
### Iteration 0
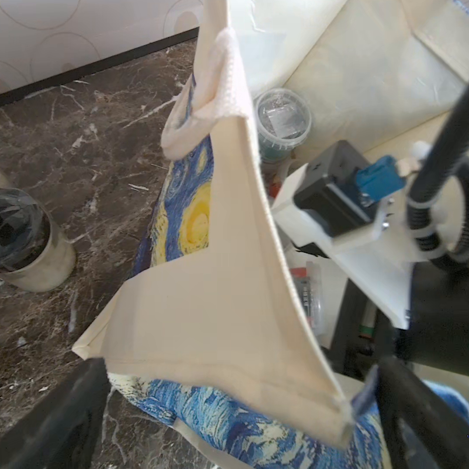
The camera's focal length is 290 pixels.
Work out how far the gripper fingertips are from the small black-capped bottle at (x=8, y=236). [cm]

Roughly 23 centimeters.


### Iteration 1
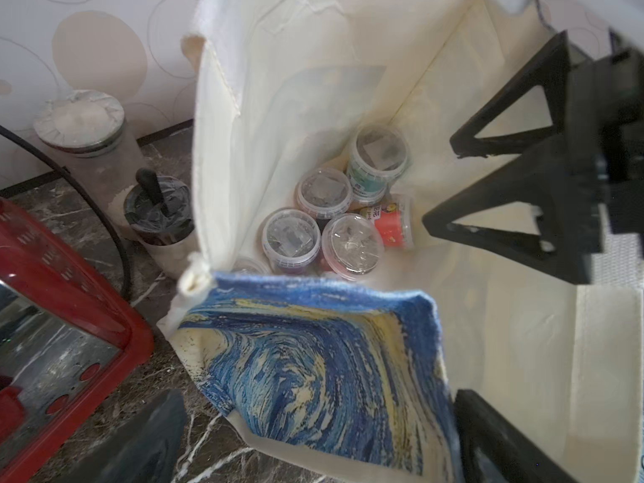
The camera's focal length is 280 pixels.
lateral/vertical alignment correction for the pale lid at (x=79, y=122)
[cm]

Needs 21 centimeters to the left and 6 centimeters up to point at the pale lid at (x=79, y=122).


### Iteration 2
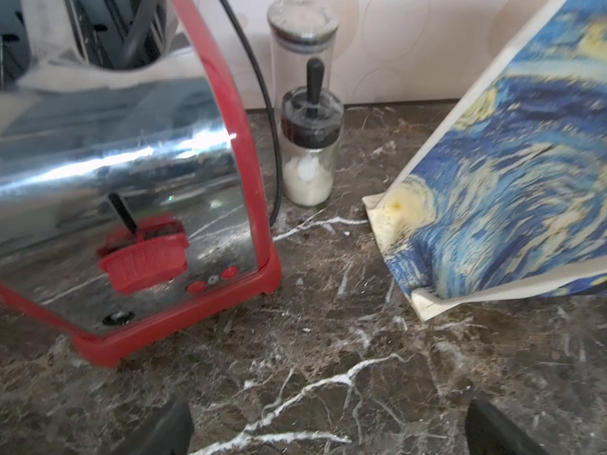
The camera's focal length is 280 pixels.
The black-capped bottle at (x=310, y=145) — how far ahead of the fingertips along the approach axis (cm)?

23 centimeters along the approach axis.

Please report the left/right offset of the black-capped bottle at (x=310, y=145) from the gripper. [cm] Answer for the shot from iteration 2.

Approximately 2 centimeters to the left.

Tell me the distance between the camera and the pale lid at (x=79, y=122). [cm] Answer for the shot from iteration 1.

It's 24 centimeters away.

